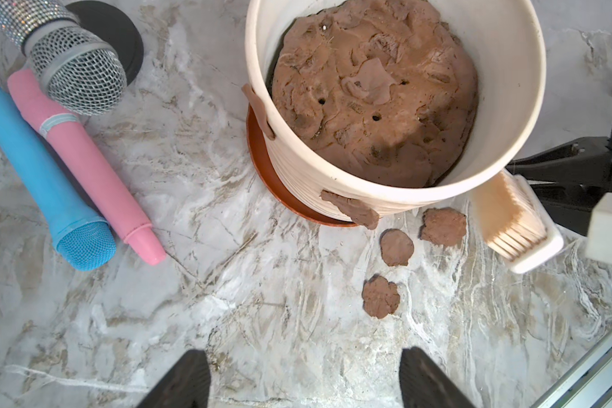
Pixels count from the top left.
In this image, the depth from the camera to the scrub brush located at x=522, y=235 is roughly 19.3 centimetres.
